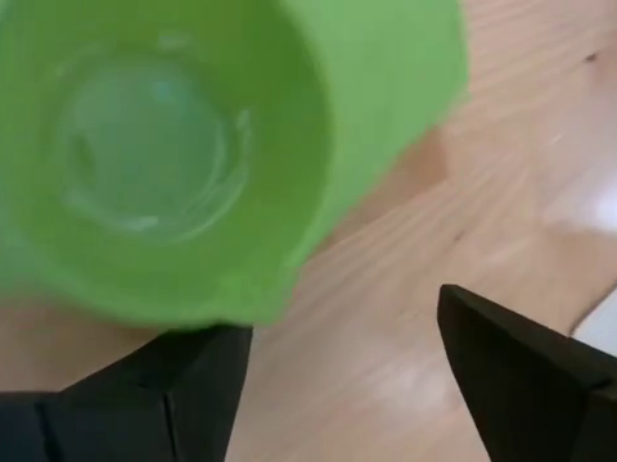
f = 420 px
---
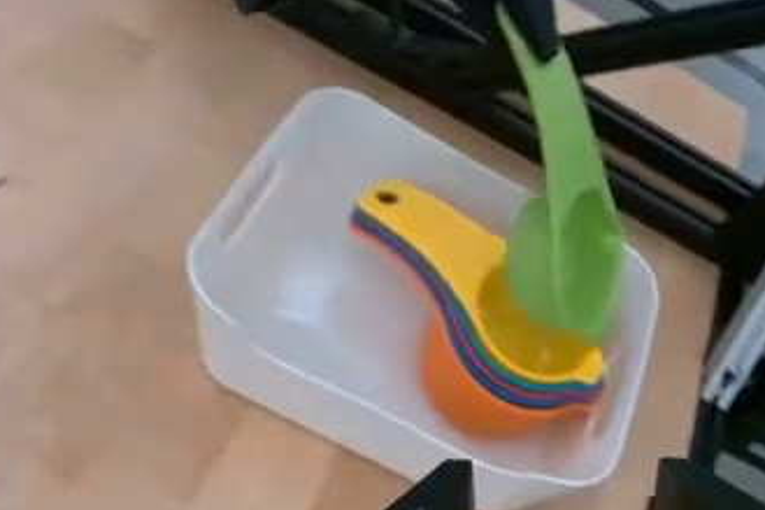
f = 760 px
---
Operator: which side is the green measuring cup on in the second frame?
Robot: Right
